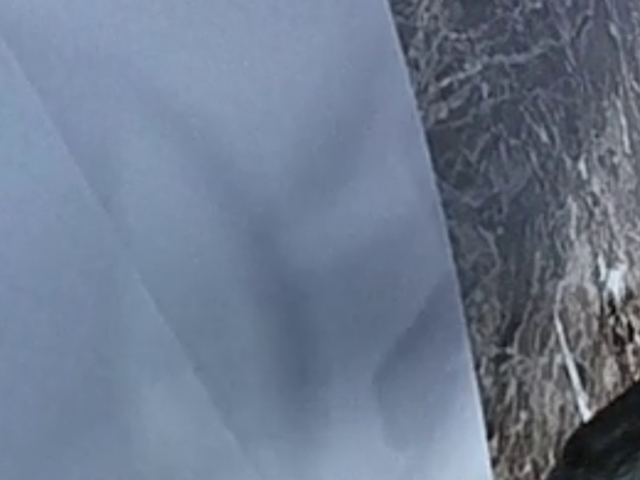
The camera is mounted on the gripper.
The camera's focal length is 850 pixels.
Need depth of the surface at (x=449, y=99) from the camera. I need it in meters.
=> Roughly 0.159 meters.
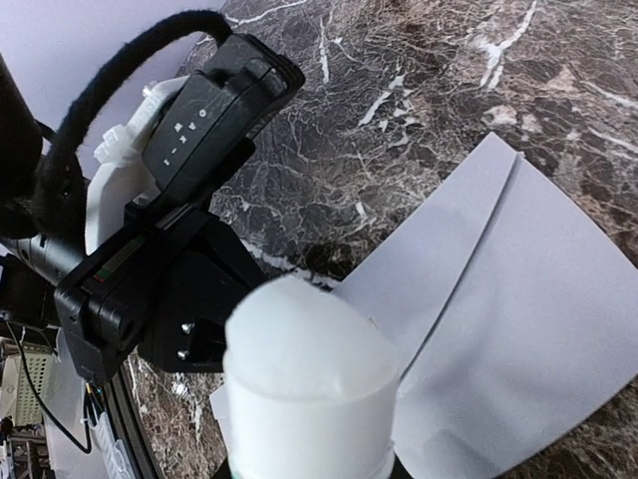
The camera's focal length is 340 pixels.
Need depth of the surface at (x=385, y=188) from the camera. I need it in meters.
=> Roughly 0.162 meters.
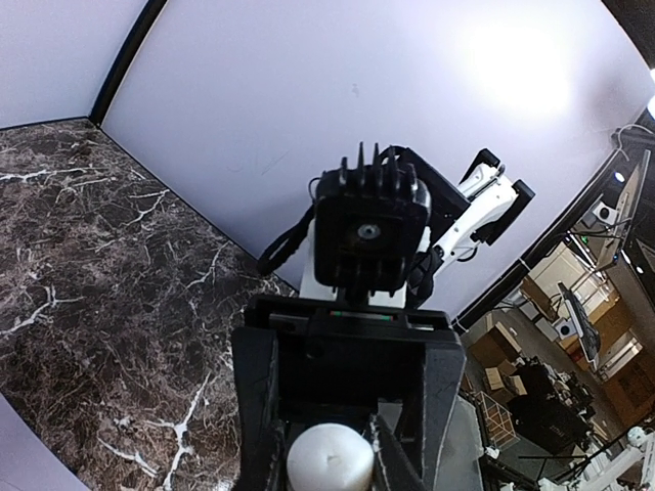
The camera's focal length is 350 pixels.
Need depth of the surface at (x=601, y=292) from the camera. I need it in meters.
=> Roughly 3.843 meters.
